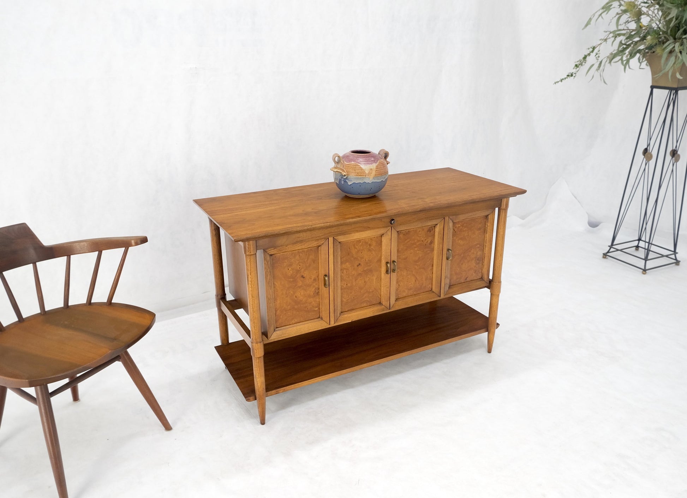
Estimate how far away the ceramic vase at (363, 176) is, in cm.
230.9
